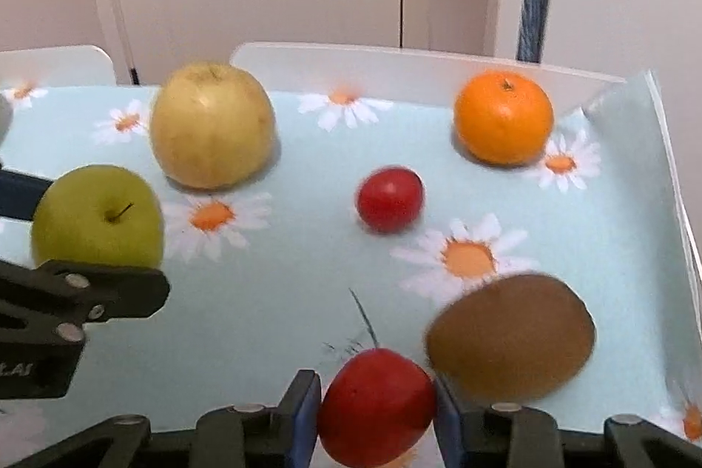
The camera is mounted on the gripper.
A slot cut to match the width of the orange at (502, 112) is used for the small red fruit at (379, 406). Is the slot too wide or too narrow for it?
Too wide.
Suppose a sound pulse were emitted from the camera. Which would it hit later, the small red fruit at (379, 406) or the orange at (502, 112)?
The orange.
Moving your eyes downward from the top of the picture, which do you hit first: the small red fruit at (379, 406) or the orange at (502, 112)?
The orange.
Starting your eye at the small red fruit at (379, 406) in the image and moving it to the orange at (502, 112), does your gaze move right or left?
Right.
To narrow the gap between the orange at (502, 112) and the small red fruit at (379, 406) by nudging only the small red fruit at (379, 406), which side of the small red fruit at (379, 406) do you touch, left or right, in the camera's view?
Left.
